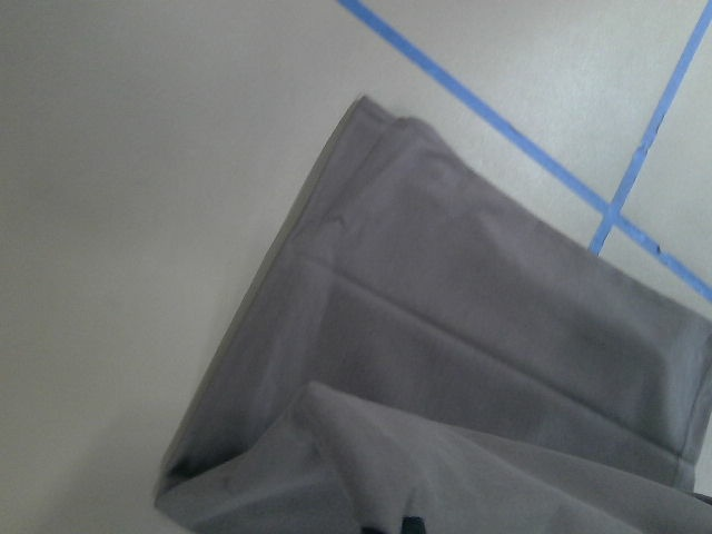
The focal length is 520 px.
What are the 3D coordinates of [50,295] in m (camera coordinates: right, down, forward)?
(-0.154, 0.013, 0.259)

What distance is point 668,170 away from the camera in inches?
15.49

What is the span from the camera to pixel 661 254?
1.263 ft

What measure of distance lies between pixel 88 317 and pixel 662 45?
0.445 metres

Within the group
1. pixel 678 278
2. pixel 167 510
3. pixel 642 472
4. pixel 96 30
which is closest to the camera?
pixel 167 510

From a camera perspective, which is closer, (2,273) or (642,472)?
(2,273)

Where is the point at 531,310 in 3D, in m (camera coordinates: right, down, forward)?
(0.114, 0.027, 0.339)

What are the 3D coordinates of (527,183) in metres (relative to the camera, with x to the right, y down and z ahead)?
(0.116, -0.059, 0.351)

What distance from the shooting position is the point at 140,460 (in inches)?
10.48

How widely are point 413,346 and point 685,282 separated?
9.14 inches

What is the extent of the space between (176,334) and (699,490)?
1.259ft

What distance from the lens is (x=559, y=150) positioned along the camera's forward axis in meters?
0.362

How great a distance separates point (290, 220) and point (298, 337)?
0.067 metres

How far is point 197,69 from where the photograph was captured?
29.0 cm

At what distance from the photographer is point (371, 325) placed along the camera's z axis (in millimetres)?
303

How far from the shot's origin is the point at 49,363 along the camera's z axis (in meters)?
0.257

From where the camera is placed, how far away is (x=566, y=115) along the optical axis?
1.202 ft

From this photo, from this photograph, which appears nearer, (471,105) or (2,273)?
(2,273)

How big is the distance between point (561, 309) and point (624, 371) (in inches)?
2.64

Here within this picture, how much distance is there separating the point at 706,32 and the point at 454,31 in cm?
23.3

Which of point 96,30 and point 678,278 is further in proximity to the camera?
point 678,278

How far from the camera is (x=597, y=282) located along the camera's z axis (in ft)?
1.181

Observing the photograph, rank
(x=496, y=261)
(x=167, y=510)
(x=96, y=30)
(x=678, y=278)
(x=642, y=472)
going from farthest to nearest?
(x=678, y=278)
(x=642, y=472)
(x=496, y=261)
(x=96, y=30)
(x=167, y=510)
